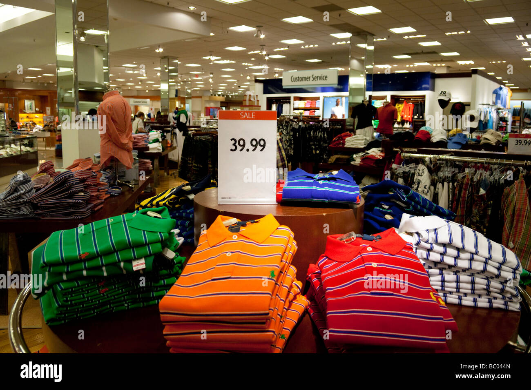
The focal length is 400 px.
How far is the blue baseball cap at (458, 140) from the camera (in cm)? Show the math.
Opposite edges: (447, 140), (467, 140)
Real span ≈ 27.6 cm
Span in the image = 467 - 447 = 20 px
Depth = focal length * real span / span in the image = 400 * 27.6 / 20 = 552.0 cm
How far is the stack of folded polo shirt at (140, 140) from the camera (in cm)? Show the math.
Opposite edges: (132, 141), (148, 141)
Real span ≈ 26.3 cm
Span in the image = 148 - 132 = 16 px
Depth = focal length * real span / span in the image = 400 * 26.3 / 16 = 657.5 cm
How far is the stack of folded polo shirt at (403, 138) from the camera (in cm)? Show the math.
Opposite edges: (389, 138), (414, 138)
Real span ≈ 31.0 cm
Span in the image = 414 - 389 = 25 px
Depth = focal length * real span / span in the image = 400 * 31.0 / 25 = 496.0 cm
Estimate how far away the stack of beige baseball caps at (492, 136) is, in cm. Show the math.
Opposite edges: (480, 137), (502, 137)
Real span ≈ 30.3 cm
Span in the image = 502 - 480 = 22 px
Depth = focal length * real span / span in the image = 400 * 30.3 / 22 = 550.9 cm
